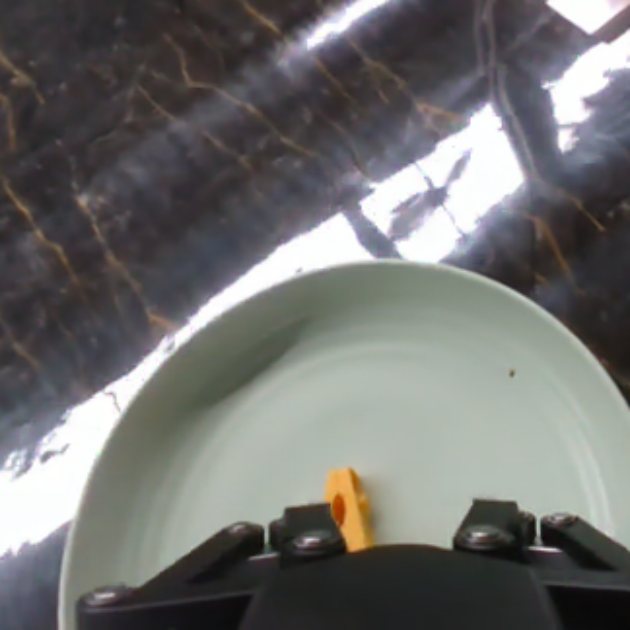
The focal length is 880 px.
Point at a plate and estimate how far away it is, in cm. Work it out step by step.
Position in the image: (393, 370)
Edge pixels: (99, 458), (627, 404)
Apparent span = sqrt((627 - 99)^2 + (458 - 404)^2) = 531 px
Physical span: about 18.3 cm
Distance = focal length * physical span / apparent span = 880 * 18.3 / 531 = 30.3 cm
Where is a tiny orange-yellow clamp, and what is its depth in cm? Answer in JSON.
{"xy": [345, 494], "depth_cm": 29.8}
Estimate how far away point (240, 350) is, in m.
0.331
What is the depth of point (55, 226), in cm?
40.9
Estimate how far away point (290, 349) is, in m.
0.334
